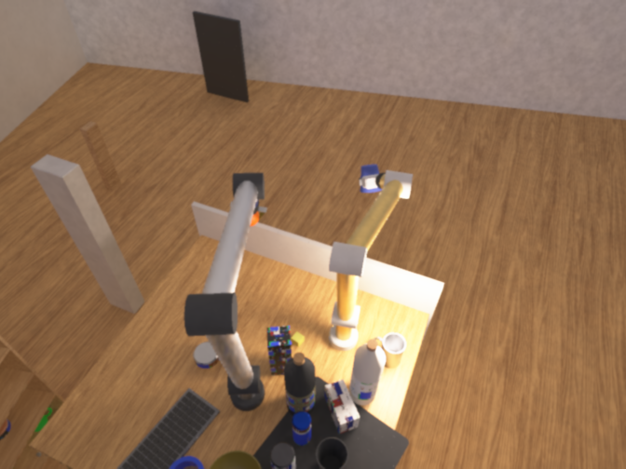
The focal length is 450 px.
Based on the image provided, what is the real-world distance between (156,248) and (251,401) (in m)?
1.69

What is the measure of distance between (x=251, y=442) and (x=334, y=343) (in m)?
0.40

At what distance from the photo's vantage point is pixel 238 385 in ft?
4.22

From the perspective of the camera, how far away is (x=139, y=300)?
2.50m

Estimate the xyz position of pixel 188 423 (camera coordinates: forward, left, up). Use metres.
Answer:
(1.360, 0.372, -0.569)

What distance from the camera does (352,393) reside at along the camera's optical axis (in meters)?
1.39

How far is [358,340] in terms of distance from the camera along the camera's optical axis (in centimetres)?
156.7

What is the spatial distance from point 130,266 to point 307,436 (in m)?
1.84

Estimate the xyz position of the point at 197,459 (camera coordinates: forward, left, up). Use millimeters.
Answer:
(1263, 322, -627)

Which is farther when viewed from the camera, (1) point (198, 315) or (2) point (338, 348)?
(2) point (338, 348)

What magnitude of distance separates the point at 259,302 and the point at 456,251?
5.259 feet

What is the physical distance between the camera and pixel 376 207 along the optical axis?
1.23m

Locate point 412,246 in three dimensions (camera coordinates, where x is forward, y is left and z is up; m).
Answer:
(2.851, -0.633, -0.075)

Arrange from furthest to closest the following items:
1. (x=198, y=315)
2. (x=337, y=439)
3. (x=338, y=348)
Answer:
(x=338, y=348)
(x=337, y=439)
(x=198, y=315)

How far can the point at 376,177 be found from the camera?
1481mm

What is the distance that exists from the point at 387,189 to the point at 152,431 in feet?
3.27

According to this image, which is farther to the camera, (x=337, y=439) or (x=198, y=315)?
(x=337, y=439)

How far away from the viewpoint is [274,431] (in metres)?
1.36

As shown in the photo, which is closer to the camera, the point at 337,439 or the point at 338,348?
the point at 337,439

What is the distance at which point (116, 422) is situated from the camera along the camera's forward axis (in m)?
1.38

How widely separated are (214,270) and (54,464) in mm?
1649

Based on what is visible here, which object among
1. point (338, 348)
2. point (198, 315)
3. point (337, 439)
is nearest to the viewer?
point (198, 315)

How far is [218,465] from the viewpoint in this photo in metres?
1.27
